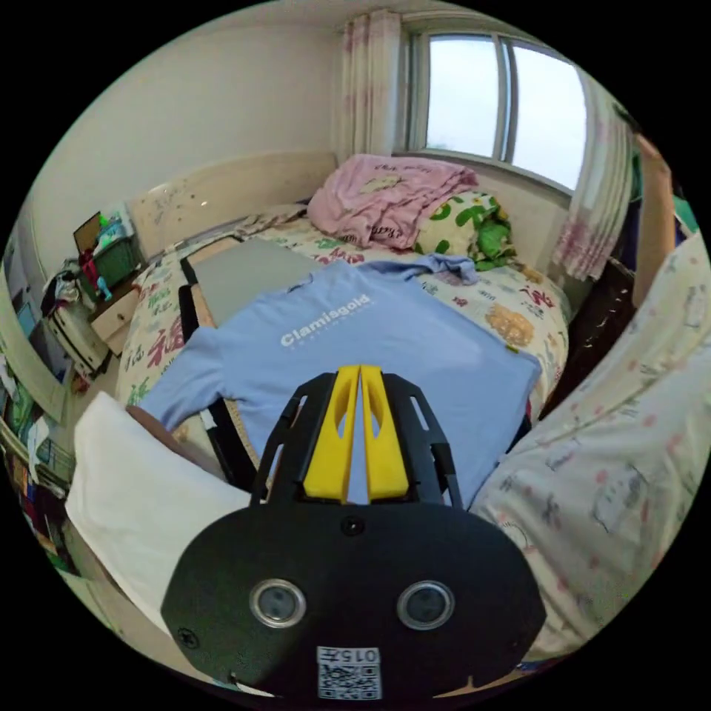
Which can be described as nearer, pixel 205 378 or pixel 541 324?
pixel 205 378

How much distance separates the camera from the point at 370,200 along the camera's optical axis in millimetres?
938

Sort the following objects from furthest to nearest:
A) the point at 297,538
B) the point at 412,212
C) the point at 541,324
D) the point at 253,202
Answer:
the point at 253,202, the point at 412,212, the point at 541,324, the point at 297,538

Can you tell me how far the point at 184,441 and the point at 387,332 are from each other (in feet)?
1.829

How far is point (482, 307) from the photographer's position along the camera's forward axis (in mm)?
666

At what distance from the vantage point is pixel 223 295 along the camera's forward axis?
2.331 feet

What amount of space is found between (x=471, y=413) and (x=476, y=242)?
96.8 cm

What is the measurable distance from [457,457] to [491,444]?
3.35 inches

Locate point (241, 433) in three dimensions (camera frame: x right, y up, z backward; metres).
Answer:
(-0.235, -0.143, -0.367)

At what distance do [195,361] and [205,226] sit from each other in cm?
195.7

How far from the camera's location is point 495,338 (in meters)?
0.545

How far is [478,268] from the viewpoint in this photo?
90.3 cm

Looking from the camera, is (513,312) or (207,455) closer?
(207,455)

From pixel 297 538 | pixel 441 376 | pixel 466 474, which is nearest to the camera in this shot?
pixel 297 538

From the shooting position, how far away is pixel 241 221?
1.550 m

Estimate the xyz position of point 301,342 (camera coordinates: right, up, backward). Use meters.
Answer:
(-0.143, 0.051, -0.512)

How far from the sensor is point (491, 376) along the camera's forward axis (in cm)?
45.1

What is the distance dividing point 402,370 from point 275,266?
773mm

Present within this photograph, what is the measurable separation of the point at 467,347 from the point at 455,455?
29.7cm

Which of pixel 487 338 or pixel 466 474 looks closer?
pixel 466 474

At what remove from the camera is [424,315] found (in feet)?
1.934

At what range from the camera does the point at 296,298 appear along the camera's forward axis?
63.6cm

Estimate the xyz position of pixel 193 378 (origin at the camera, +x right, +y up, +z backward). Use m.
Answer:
(-0.407, -0.040, -0.420)
